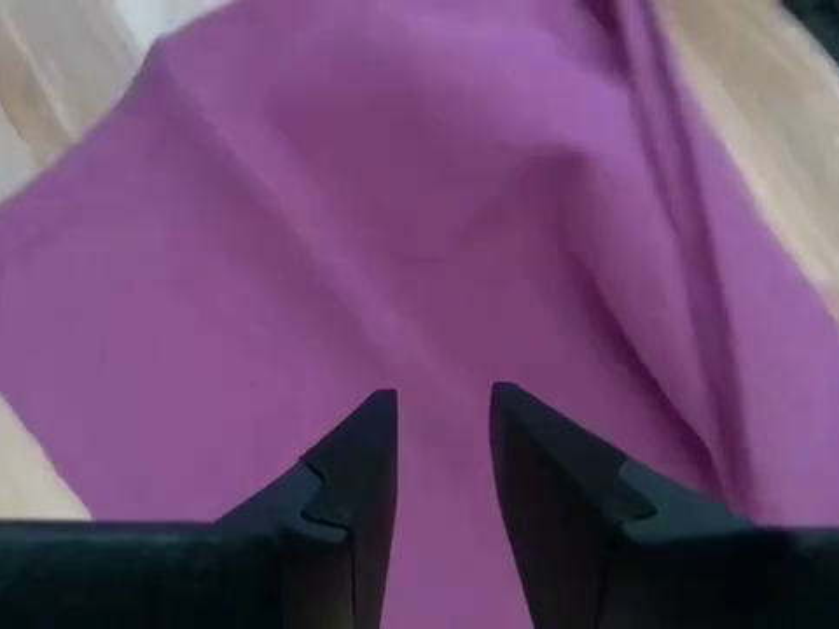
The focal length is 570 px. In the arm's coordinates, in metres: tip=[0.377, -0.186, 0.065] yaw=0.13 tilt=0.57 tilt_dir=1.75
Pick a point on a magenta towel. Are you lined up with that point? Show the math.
Magenta towel: at (353, 262)
Going straight down, the gripper lands at: (435, 429)
Error right in the image ≈ -0.025 m
Error up in the image ≈ 0.053 m
Image right, in the arm's axes = (cos(yaw), sin(yaw)) = (cos(0.13), sin(0.13)) = (0.992, 0.130)
Image up, in the arm's axes = (-sin(yaw), cos(yaw)) = (-0.130, 0.992)
Move = error right · image right + error up · image up = -0.025 · (0.992, 0.130) + 0.053 · (-0.130, 0.992) = (-0.032, 0.049) m
New position = tip + move = (0.377, -0.186) + (-0.032, 0.049) = (0.345, -0.137) m
Distance to move = √((-0.032)² + 0.049²) = 0.059 m
Lined up (within 0.02 m)? 0.059 ≥ 0.02, so no
